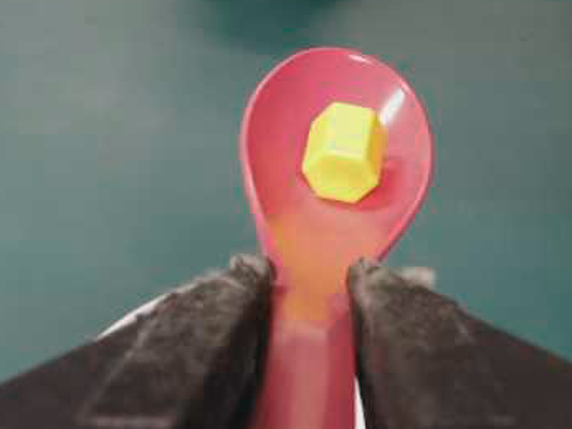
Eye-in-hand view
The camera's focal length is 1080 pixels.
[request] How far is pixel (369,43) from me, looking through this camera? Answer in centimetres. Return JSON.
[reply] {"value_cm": 57.5}
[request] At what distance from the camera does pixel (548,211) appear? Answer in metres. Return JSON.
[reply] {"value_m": 0.507}
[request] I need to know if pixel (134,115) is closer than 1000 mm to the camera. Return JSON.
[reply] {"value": true}
